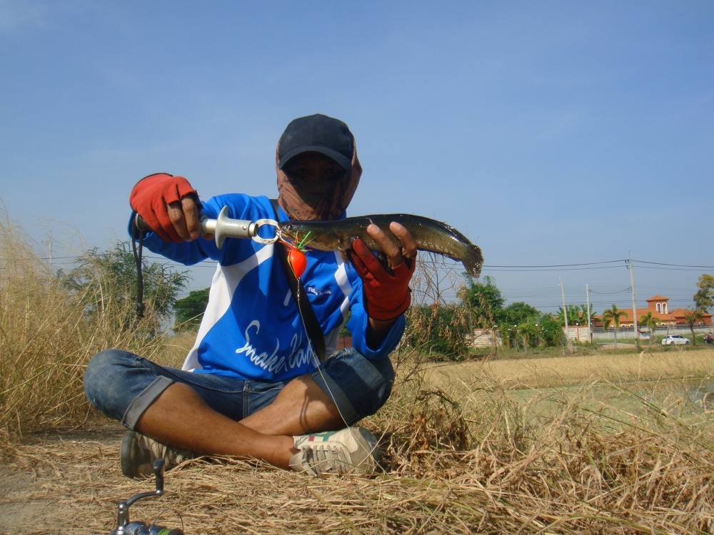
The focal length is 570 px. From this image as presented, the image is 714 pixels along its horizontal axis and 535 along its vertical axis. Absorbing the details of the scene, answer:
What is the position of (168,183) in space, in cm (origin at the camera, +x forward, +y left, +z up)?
(220, 72, 32)

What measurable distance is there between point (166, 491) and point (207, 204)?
4.67 ft

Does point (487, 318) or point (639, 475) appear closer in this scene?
point (639, 475)

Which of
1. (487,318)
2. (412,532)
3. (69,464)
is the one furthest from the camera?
(487,318)

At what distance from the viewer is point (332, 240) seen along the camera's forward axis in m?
2.36

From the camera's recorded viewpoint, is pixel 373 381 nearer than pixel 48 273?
Yes

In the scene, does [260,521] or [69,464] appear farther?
[69,464]

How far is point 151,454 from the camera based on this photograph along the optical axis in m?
2.35

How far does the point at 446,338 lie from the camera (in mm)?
4406

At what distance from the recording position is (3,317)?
144 inches

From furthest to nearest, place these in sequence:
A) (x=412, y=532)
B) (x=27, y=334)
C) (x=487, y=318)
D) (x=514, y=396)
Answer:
(x=487, y=318) > (x=27, y=334) > (x=514, y=396) > (x=412, y=532)

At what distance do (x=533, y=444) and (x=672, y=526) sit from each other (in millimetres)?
588

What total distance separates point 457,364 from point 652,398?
142cm

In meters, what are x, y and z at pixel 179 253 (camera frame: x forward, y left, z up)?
(2.69, 0.84, 0.07)

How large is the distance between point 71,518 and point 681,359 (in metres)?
4.62

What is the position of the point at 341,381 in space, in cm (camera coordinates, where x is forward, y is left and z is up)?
(262, 7, -52)

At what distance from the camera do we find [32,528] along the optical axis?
63.6 inches

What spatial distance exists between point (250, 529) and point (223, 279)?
5.19 feet

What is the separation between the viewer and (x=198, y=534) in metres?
1.52

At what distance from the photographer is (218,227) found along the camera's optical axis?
2.14 metres

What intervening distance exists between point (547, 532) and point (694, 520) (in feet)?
1.40

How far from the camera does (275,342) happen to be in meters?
2.85

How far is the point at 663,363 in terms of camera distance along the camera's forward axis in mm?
4480
